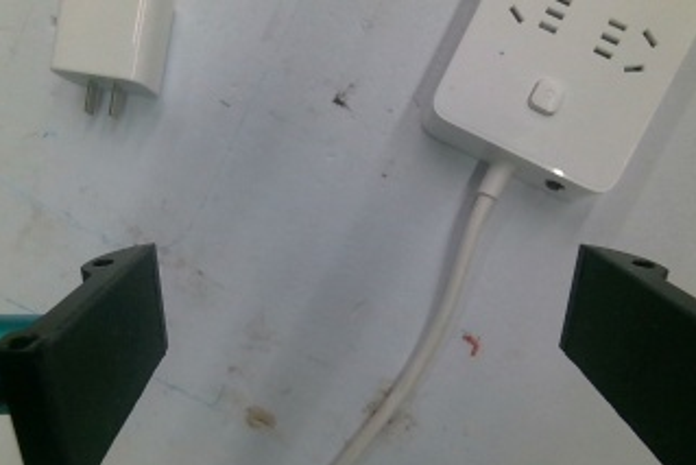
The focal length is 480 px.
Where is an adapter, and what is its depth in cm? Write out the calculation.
Location: (114, 51)
Opposite edges: (53, 57), (166, 57)
Size in the image = 166 - 53 = 113 px
Physical size ~ 5.2 cm
Depth = focal length * physical size / size in the image = 480 * 5.2 / 113 = 22.1 cm
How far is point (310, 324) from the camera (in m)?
0.240
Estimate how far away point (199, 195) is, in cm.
24.2
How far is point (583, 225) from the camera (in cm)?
22.7
